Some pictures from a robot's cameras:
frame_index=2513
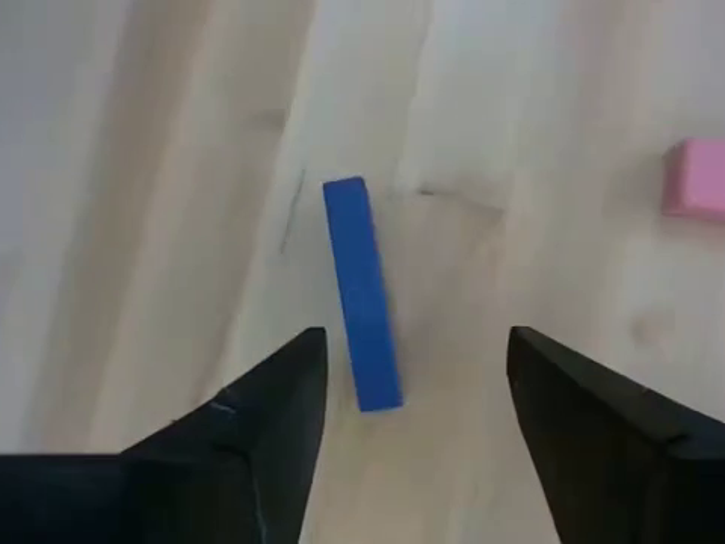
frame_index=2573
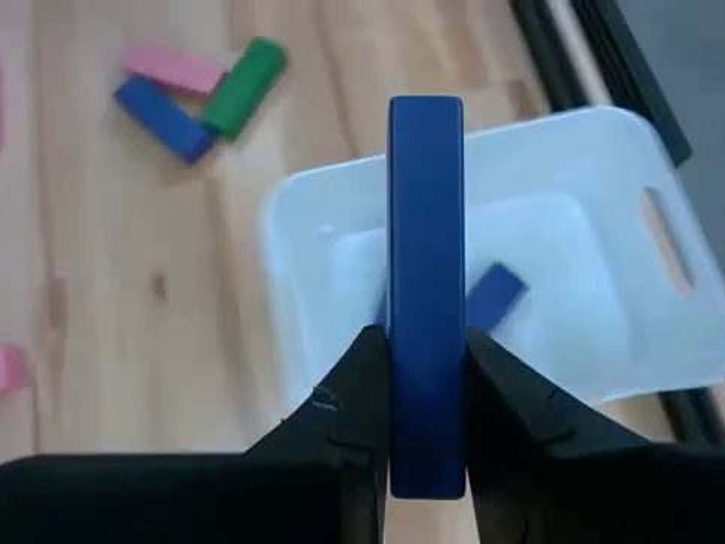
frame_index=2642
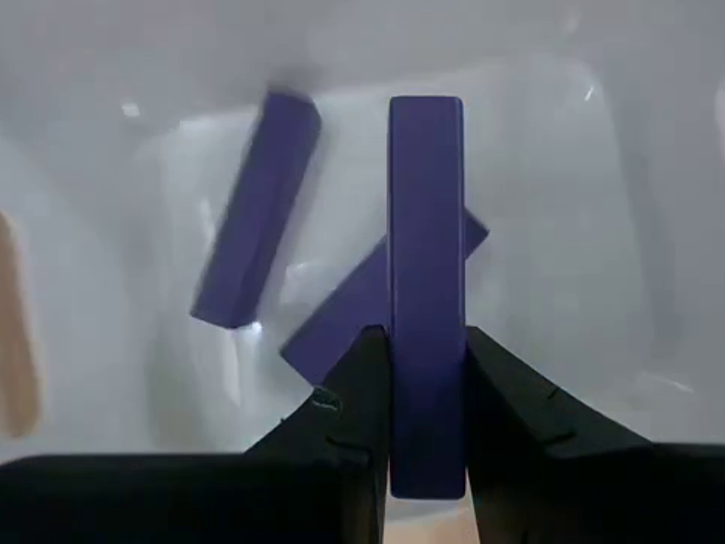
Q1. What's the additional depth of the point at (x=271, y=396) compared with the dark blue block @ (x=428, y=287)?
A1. Roughly 85mm.

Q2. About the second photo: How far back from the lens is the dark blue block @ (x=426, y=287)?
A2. Roughly 90mm.

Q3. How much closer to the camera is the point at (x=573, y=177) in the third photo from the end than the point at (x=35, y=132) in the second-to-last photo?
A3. 175mm.

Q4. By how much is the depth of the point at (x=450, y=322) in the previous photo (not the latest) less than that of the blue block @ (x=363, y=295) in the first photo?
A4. 66mm.

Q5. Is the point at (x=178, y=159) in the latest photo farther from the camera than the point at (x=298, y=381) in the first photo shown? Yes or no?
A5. Yes.

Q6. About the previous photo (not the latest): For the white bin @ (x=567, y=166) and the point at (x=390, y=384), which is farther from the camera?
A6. The white bin @ (x=567, y=166).

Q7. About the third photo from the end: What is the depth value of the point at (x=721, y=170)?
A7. Roughly 159mm.

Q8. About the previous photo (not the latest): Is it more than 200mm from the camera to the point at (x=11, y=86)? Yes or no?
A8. Yes.

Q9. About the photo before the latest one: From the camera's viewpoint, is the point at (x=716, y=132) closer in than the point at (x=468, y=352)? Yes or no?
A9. No.

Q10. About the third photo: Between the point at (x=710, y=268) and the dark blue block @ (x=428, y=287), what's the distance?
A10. Roughly 99mm.

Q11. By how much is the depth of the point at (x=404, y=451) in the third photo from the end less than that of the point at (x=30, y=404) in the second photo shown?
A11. 128mm.

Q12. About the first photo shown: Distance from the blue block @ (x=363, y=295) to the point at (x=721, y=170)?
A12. Roughly 128mm.

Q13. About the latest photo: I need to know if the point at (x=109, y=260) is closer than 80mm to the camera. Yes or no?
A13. No.

